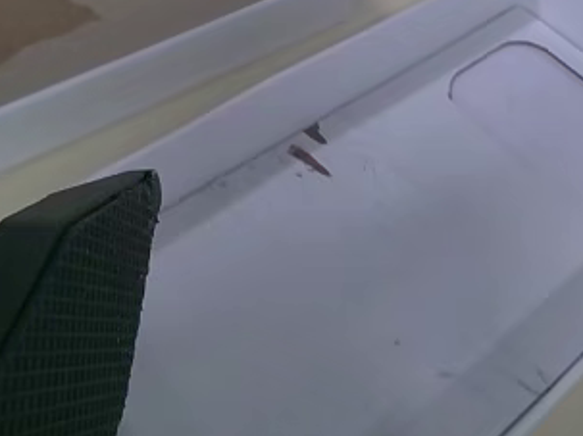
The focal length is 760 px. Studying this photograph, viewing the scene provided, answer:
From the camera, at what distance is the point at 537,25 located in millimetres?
229

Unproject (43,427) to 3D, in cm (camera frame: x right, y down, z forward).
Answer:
(-2.1, 1.8, 7.0)

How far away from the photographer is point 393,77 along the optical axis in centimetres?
21.7

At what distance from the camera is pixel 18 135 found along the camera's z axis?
0.194 m

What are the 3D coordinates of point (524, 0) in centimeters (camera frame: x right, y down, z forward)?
(7.5, -7.0, 23.4)

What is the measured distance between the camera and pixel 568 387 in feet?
0.520

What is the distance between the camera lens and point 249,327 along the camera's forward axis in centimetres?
17.4

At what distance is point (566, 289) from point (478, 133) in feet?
0.166

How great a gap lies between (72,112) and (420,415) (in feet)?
0.373

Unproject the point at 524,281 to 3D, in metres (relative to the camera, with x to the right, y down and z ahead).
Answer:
(0.056, 0.015, 0.182)

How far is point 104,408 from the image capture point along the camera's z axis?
82 mm

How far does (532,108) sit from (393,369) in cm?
9.0

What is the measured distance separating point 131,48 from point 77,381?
0.531 ft

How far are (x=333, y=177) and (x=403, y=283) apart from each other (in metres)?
0.034

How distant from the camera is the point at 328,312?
177 millimetres

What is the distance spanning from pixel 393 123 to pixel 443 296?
53mm

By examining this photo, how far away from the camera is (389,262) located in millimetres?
185

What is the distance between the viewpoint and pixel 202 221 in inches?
7.41
